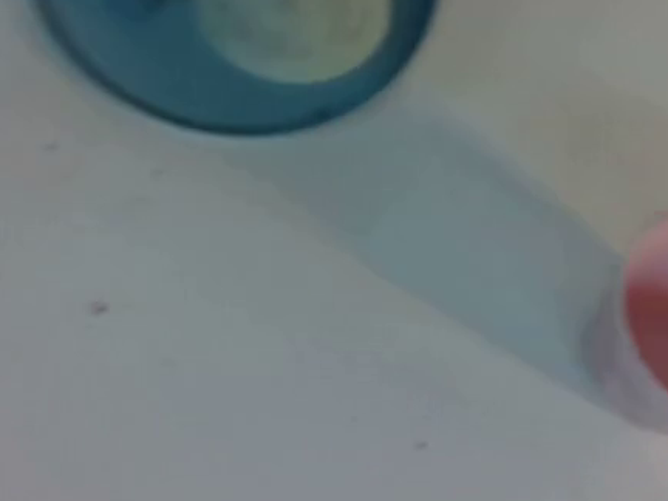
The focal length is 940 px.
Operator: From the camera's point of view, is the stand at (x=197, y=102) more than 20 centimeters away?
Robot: Yes
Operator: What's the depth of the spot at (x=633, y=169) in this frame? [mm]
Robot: 420 millimeters
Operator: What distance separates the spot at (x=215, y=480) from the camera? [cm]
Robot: 37.2 centimeters
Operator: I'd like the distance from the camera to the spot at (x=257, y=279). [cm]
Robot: 39.8 centimeters
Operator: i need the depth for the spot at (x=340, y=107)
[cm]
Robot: 42.3 centimeters
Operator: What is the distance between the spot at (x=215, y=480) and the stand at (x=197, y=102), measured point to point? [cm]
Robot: 16.4 centimeters
